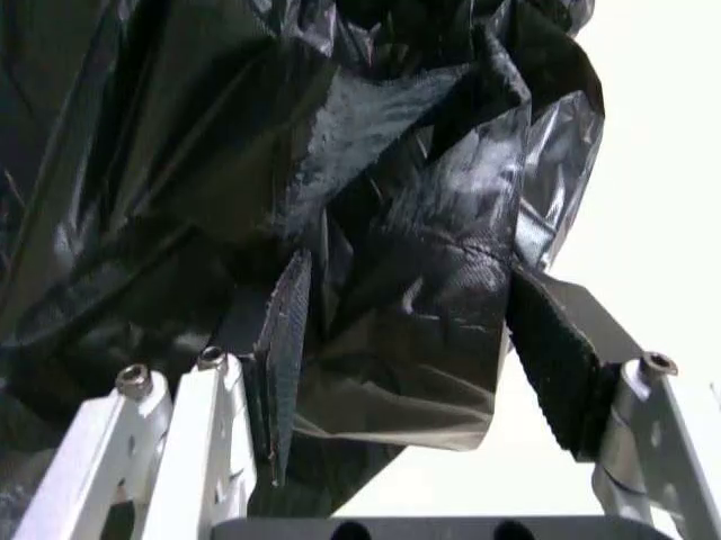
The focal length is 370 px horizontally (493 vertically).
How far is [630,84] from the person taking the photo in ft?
1.101

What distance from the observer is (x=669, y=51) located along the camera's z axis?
0.342 metres

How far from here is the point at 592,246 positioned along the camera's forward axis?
1.098 feet

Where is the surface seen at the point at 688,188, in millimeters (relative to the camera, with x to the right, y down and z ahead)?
(326, -63, 351)

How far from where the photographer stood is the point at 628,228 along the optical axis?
1.119 feet

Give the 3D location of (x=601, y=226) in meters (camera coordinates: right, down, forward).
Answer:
(0.229, -0.033, 0.336)

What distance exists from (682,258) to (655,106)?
0.114 metres

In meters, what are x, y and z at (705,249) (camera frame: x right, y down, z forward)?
(0.348, -0.018, 0.357)

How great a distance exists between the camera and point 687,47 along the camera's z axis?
0.346 metres

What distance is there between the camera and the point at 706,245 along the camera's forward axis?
357mm

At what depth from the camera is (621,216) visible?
13.36 inches

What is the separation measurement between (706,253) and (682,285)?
3.7 cm

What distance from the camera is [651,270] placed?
0.347 meters

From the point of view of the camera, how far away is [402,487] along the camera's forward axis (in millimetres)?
302

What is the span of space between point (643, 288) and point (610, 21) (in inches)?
7.47

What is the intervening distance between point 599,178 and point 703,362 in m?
0.182
